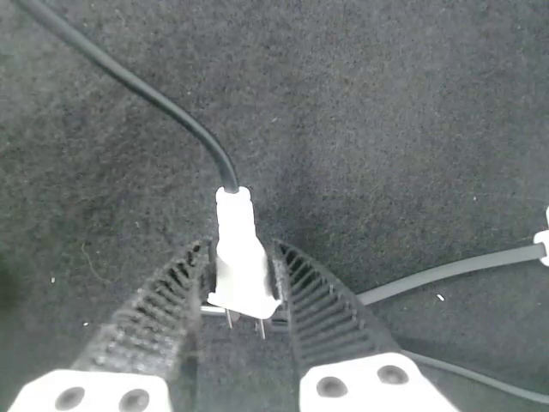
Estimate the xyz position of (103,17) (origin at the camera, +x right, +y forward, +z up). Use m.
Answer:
(-0.070, 0.164, 0.077)

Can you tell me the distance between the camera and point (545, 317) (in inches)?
6.24

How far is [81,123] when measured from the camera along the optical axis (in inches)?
6.67

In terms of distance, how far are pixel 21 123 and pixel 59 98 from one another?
0.020 m

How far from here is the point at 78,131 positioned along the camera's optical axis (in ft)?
0.557

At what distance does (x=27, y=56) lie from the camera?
0.547 ft

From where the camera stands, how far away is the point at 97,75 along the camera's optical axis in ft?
0.546

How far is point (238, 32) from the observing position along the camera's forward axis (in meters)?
0.164

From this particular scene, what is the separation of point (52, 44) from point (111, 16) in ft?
0.092

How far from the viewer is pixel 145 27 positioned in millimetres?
165

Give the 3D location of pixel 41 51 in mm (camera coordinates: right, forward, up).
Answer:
(-97, 167, 64)

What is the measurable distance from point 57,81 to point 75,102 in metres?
0.012

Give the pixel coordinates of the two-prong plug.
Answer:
[244,266]

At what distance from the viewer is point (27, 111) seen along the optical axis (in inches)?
6.70
